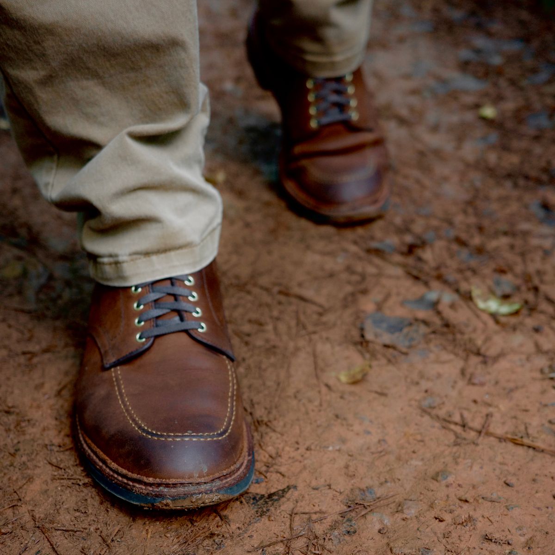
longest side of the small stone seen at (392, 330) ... 4.9 cm
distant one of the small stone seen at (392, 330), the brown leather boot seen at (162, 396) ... the small stone
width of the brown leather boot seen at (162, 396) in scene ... 10.7 cm
